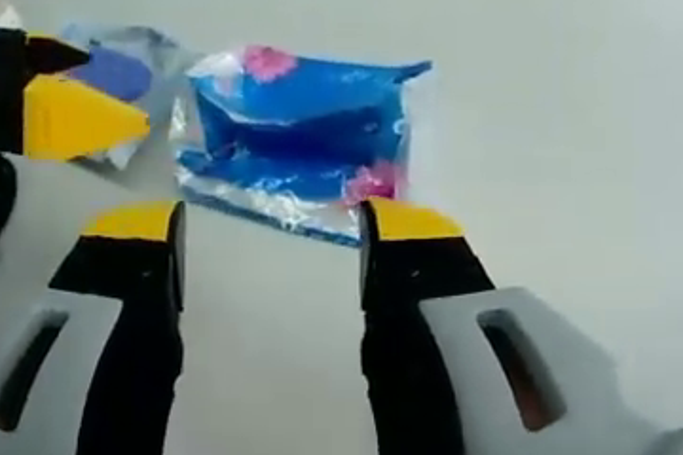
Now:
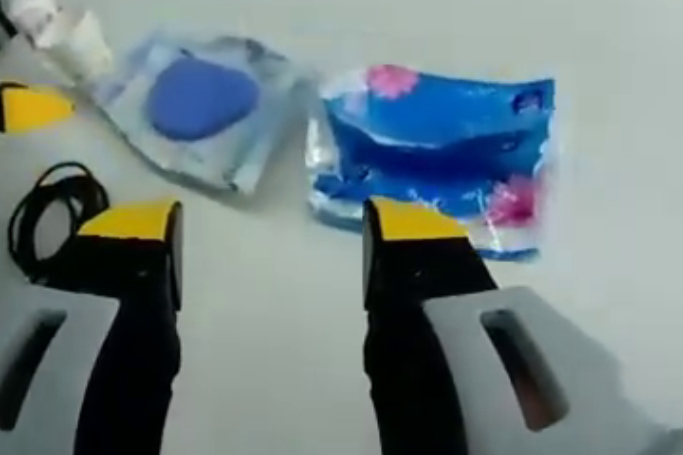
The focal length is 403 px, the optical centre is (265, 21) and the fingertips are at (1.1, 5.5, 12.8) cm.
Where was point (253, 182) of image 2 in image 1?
[126, 159]
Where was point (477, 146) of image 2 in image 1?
[335, 127]
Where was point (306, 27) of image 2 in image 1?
[208, 18]
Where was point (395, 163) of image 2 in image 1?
[259, 143]
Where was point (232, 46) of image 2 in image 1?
[136, 36]
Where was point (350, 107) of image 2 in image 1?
[219, 88]
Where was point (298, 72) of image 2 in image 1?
[184, 58]
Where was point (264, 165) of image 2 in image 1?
[140, 143]
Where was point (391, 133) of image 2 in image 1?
[250, 111]
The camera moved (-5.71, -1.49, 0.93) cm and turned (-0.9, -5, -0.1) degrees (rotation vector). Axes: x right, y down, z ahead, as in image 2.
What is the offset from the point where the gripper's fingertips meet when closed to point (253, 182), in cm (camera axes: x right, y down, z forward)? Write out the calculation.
Match in image 1: (126, 159)
Lens distortion: too large to triangulate
Estimated depth ≈ 21.9 cm
Right of the camera ≈ -0.7 cm
Down from the camera ≈ 9.4 cm
Offset = (right, down, depth) − fingertips = (-0.7, 9.4, 21.9) − (1.1, 5.5, 12.8) = (-1.8, 3.9, 9.1) cm
Between the fingers? no
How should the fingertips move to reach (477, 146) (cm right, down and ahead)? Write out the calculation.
Match in image 1: (335, 127)
Lens distortion: too large to triangulate
Estimated depth ≈ 17.1 cm
Right of the camera ≈ 10.4 cm
Down from the camera ≈ 6.2 cm
Offset = (right, down, depth) − fingertips = (10.4, 6.2, 17.1) − (1.1, 5.5, 12.8) = (9.3, 0.7, 4.3) cm
Between the fingers? no
